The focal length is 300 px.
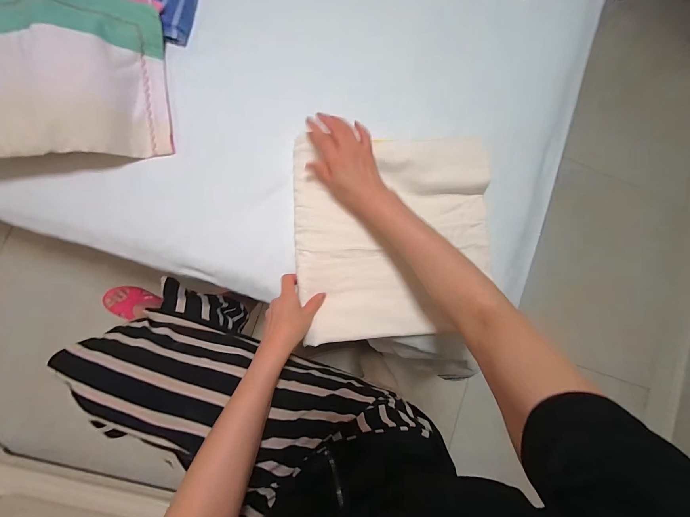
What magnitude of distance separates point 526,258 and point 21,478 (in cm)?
136.8

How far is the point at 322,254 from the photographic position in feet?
1.637

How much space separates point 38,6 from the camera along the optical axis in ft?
1.355

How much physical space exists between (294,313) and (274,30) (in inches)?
21.67

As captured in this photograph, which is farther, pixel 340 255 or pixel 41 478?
pixel 41 478

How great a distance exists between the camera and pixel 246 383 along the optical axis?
38.2cm

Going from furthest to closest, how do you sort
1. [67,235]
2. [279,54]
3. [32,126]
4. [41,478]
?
1. [41,478]
2. [279,54]
3. [67,235]
4. [32,126]

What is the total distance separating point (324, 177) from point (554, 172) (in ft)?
1.616

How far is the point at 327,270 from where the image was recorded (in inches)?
19.71

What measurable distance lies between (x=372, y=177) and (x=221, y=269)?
304 millimetres

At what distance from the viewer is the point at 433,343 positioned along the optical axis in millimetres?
575

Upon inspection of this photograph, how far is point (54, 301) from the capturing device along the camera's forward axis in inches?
38.11

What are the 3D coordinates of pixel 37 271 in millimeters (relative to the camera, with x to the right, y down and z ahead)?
(-987, 43, 948)

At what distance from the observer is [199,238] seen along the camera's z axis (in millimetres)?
520

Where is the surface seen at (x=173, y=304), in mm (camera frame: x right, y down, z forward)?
(-295, 79, 508)

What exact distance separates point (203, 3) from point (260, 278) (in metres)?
0.504

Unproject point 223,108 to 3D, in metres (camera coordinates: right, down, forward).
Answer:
(-0.224, -0.278, 0.547)

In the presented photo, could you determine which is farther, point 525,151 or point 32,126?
point 525,151

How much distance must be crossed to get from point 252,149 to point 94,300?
0.880m

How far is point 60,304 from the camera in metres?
0.971

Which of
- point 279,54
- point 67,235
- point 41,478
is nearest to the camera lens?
point 67,235

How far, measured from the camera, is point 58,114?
41.7 centimetres

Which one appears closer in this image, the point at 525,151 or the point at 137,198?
the point at 137,198
